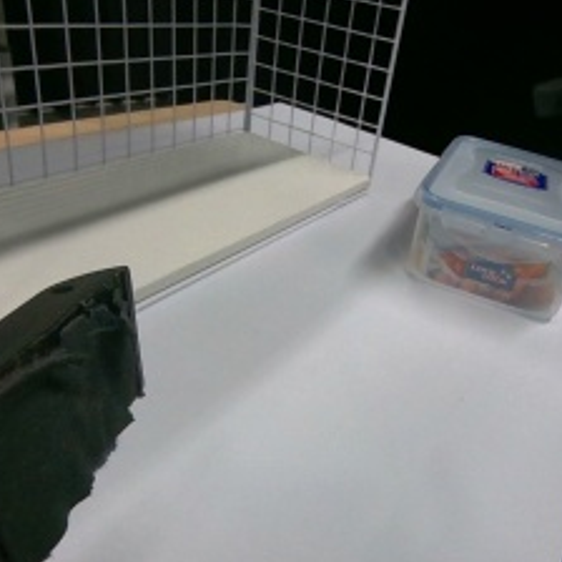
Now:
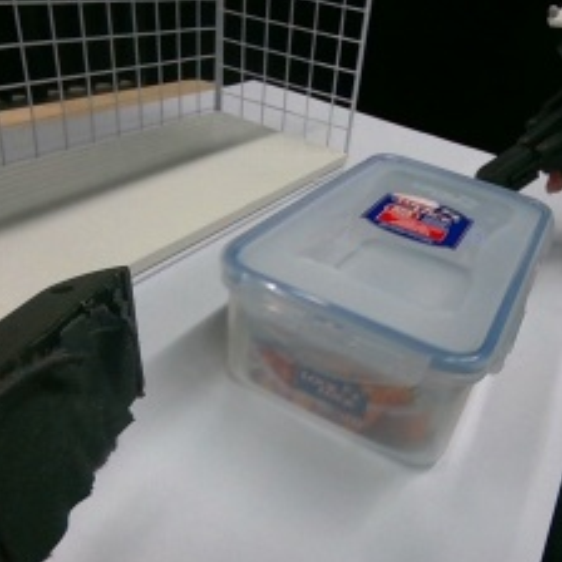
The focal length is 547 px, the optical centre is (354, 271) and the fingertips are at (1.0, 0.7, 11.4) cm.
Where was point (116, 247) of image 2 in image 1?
[148, 260]
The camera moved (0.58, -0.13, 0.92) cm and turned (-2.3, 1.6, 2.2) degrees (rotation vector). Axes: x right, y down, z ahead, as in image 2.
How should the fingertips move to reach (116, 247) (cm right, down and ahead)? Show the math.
In image 1: (148, 260)
Lens distortion: small, but the parallax is too slight for a reliable depth
Estimated depth: about 32.0 cm
Right of the camera = (x - centre x) * depth / focal length = (116 - 354) * 32.0 / 547 = -13.9 cm
Down from the camera = (y - centre y) * depth / focal length = (247 - 271) * 32.0 / 547 = -1.4 cm
From the fingertips = (right, down, depth) - fingertips = (-13.9, -1.4, 32.0) - (1.0, 0.7, 11.4) = (-14.9, -2.1, 20.6) cm
Would closing now pinch that exact spot? no
